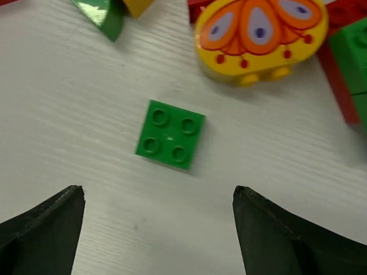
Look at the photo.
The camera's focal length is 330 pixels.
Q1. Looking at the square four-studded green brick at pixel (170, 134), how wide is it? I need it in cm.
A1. Roughly 3.1 centimetres

